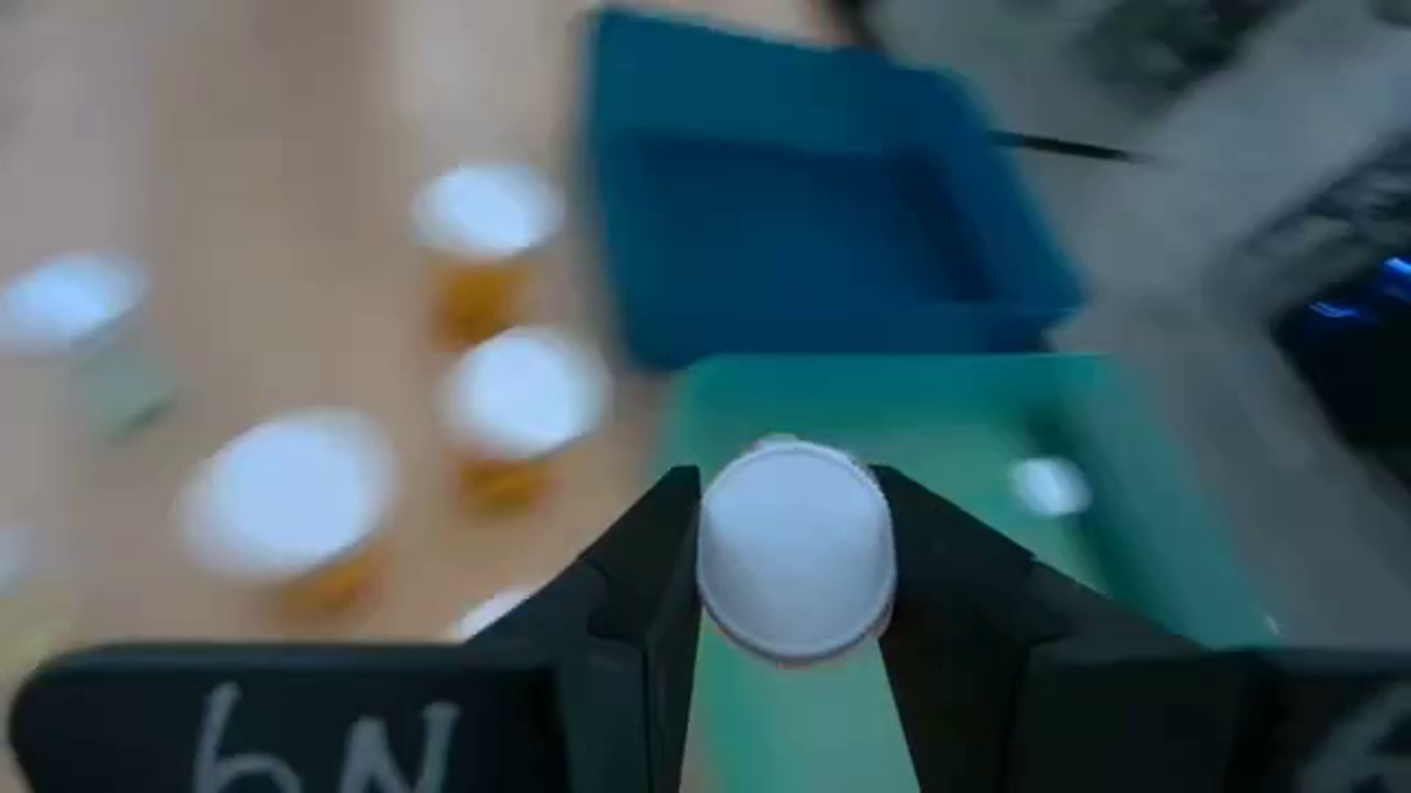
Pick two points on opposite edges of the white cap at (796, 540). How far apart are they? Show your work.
Actual size ≈ 2.8 cm
Opposite edges: (796, 439), (796, 666)
Apparent size = 666 - 439 = 227 px
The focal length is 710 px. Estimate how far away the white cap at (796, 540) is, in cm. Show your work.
Depth = focal length × actual size / apparent size = 710 × 2.8 / 227 = 8.8 cm
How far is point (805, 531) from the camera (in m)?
0.088
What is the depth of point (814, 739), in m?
0.275
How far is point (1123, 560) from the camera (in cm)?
35.5
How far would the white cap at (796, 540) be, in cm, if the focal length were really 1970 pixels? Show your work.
Depth = focal length × actual size / apparent size = 1970 × 2.8 / 227 = 24.3 cm
